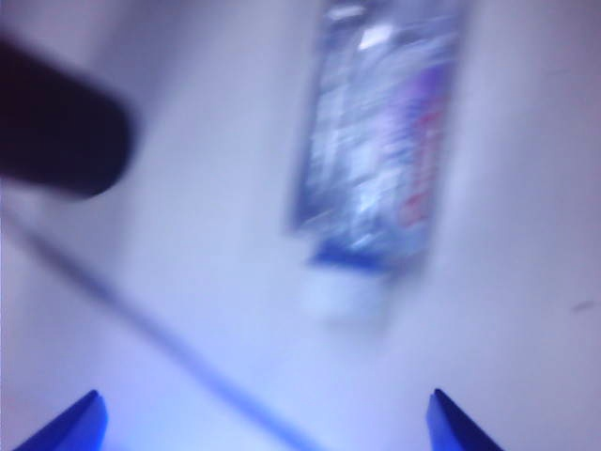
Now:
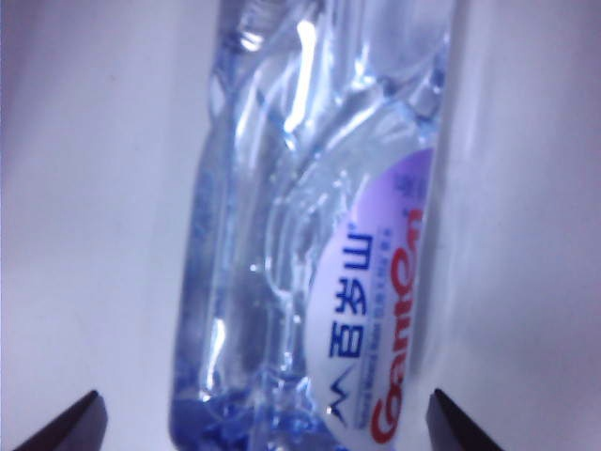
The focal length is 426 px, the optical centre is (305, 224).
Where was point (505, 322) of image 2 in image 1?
[491, 200]
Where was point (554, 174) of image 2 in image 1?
[521, 105]
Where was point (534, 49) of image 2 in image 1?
[508, 30]
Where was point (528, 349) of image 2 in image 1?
[505, 216]
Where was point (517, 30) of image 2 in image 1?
[497, 20]
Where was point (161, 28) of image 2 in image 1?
[266, 25]
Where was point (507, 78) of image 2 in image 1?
[491, 48]
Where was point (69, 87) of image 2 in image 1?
[201, 65]
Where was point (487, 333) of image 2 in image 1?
[479, 207]
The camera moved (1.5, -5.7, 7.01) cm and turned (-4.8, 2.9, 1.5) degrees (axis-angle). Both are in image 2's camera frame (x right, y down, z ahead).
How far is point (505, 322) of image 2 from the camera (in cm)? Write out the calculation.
In image 1: (491, 200)
Lens distortion: small
Corrected for the turn = (491, 200) rotated by (4.8, -2.9, -1.5) degrees = (466, 160)
Parallax in y = 160 - 322 = -162 px
Pixels from centre = 160 - 224 = -64 px
Depth = (focal length · move down - pixels from centre · move ahead) / parallax = (426 · (-5.7) - (-64) · 7.01) / (-162) = (-2428.2 - (-448.64)) / (-162) = -1979.56 / (-162) = 12.2 cm
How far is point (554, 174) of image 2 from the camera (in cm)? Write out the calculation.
In image 1: (521, 105)
Lens distortion: small
Corrected for the turn = (521, 105) rotated by (4.8, -2.9, -1.5) degrees = (496, 63)
Parallax in y = 63 - 174 = -111 px
Pixels from centre = 63 - 224 = -161 px
Depth = (focal length · move down - pixels from centre · move ahead) / parallax = (426 · (-5.7) - (-161) · 7.01) / (-111) = (-2428.2 - (-1128.61)) / (-111) = -1299.59 / (-111) = 11.7 cm
